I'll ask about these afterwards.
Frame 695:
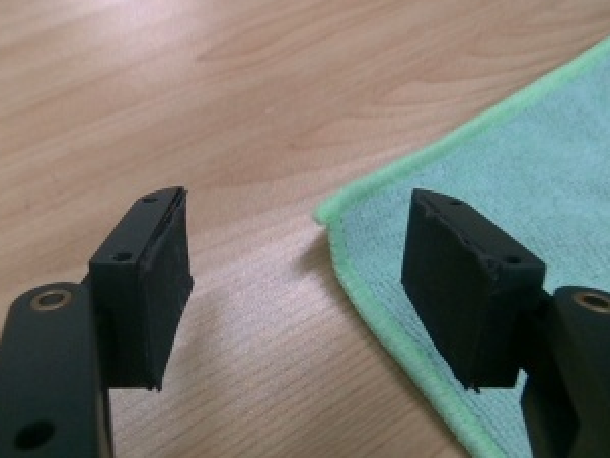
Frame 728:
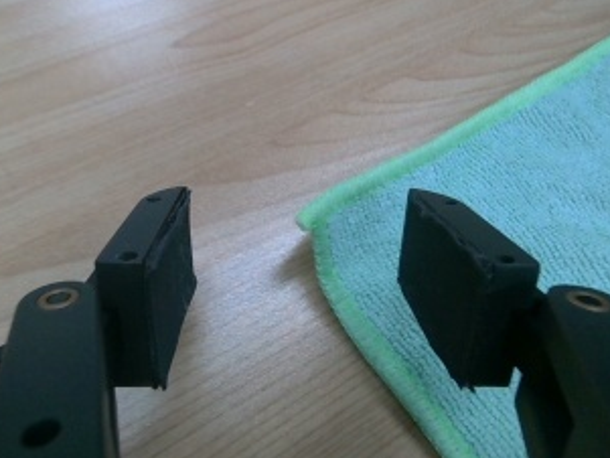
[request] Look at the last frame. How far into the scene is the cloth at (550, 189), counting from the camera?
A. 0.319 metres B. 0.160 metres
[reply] B. 0.160 metres
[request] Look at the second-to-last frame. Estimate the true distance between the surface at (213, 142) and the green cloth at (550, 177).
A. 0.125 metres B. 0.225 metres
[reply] A. 0.125 metres
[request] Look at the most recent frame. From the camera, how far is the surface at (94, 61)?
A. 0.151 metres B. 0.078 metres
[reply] A. 0.151 metres
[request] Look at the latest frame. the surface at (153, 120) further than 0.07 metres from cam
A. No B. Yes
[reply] B. Yes
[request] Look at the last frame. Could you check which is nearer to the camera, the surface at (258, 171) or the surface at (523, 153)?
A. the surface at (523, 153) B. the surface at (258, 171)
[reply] B. the surface at (258, 171)
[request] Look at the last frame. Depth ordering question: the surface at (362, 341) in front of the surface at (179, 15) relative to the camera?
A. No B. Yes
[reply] B. Yes
